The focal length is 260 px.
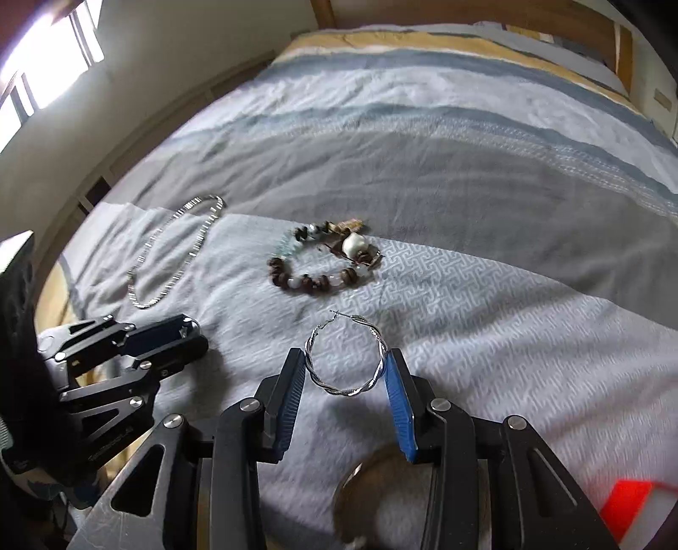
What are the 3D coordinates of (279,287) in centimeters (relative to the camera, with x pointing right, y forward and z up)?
(-4.4, 17.0, 0.1)

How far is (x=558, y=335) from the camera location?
0.11m

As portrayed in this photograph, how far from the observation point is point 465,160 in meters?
0.20

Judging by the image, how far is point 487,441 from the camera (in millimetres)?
62

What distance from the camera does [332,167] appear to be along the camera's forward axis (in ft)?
0.77

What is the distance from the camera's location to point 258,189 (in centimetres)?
24.4

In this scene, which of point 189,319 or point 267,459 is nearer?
point 267,459

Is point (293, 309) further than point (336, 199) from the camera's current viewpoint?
No

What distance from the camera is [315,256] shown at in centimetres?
17.7

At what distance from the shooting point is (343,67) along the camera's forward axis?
0.55 meters

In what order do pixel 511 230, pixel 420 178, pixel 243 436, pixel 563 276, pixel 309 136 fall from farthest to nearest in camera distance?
pixel 309 136 → pixel 420 178 → pixel 511 230 → pixel 563 276 → pixel 243 436

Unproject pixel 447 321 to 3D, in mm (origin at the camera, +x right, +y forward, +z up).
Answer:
(56, 135, -18)

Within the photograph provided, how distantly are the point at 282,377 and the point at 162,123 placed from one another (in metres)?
1.52

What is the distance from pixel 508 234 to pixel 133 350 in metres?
0.27

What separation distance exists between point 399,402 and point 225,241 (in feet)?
0.64

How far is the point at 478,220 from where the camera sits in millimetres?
165

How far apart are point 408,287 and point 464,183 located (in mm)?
112
